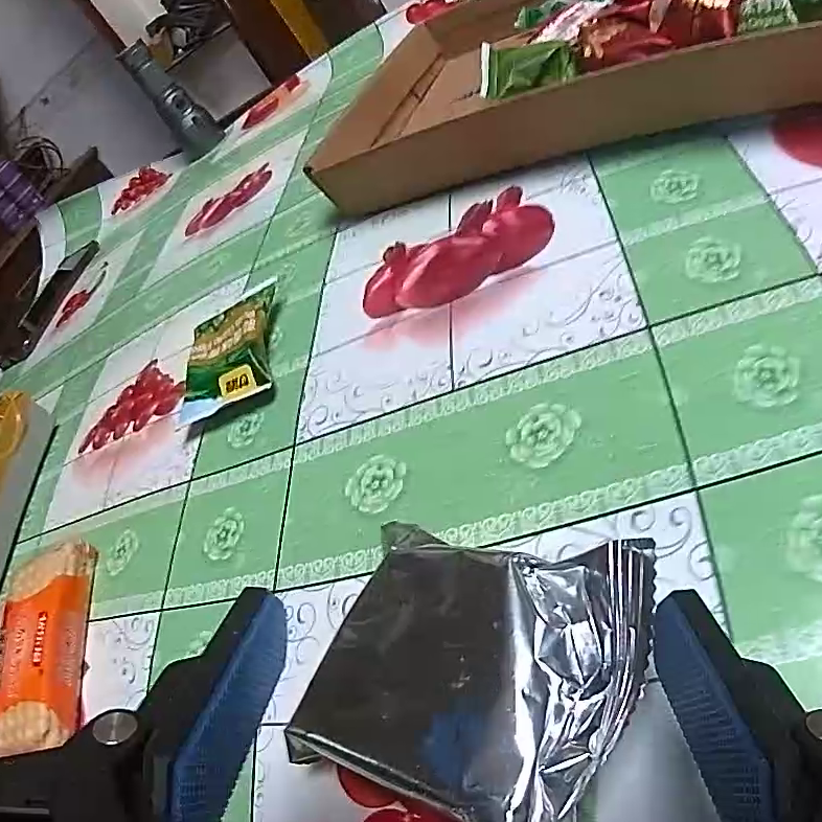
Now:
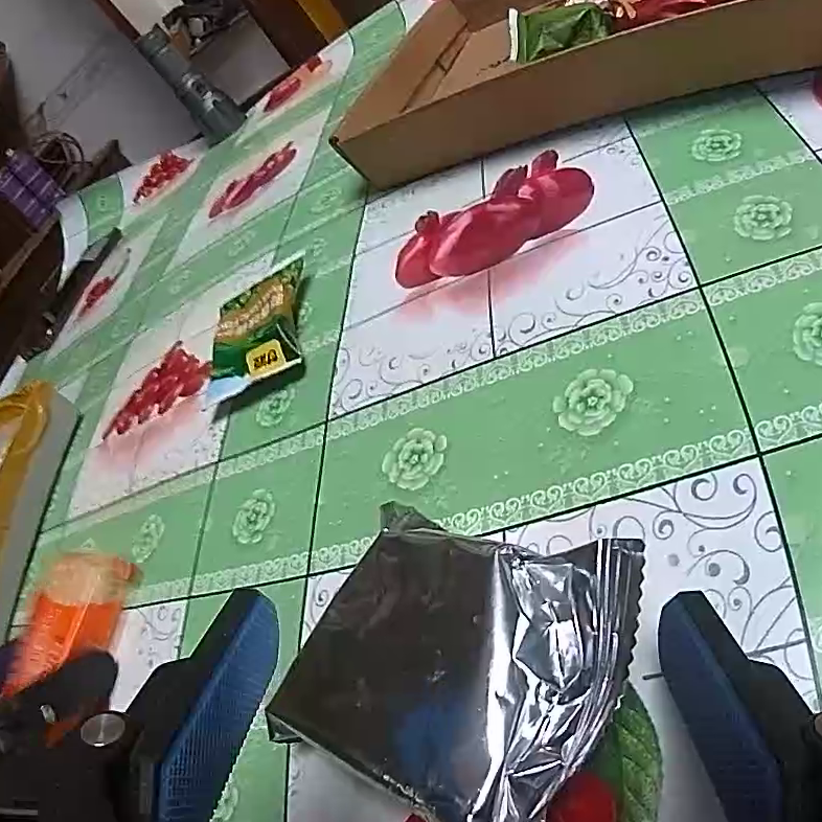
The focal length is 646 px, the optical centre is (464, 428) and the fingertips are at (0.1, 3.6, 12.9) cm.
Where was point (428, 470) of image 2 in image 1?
[388, 495]
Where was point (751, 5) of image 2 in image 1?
[715, 50]
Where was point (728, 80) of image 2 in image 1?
[690, 120]
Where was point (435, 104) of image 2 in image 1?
[405, 138]
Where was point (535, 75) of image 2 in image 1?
[504, 113]
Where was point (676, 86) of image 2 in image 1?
[639, 126]
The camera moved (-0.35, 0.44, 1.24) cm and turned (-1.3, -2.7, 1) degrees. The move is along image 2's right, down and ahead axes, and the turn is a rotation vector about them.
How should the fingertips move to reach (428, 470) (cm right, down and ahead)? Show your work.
Match in image 1: (388, 495)
Lens distortion: small
With the camera's turn undone = (388, 495) rotated by (1.3, 2.7, -1) degrees = (420, 481)
Shift in y = 481 − 470 = 11 px
Pixels from centre = 481 − 428 = 53 px
Depth = (focal length × move down − pixels from centre × move ahead) ÷ shift = (646 × 0.44 − 53 × 1.24) ÷ 11 = (284.24 − 65.72) ÷ 11 = 218.52 ÷ 11 = 19.9 cm
Right of the camera = (x − centre x) × depth ÷ focal length = (428 − 464) × 19.9 ÷ 646 = -1.1 cm
Down from the camera = (y − centre y) × depth ÷ focal length = (470 − 428) × 19.9 ÷ 646 = 1.3 cm
Offset = (right, down, depth) − fingertips = (-1.1, 1.3, 19.9) − (0.1, 3.6, 12.9) = (-1.2, -2.3, 7.0) cm
Between the fingers? no
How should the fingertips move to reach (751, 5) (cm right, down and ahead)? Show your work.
Match in image 1: (715, 50)
Lens distortion: too large to triangulate
Depth by eye ≈ 18.0 cm
Right of the camera ≈ 10.4 cm
Down from the camera ≈ -15.4 cm
Offset = (right, down, depth) − fingertips = (10.4, -15.4, 18.0) − (0.1, 3.6, 12.9) = (10.3, -19.0, 5.1) cm
Between the fingers? no
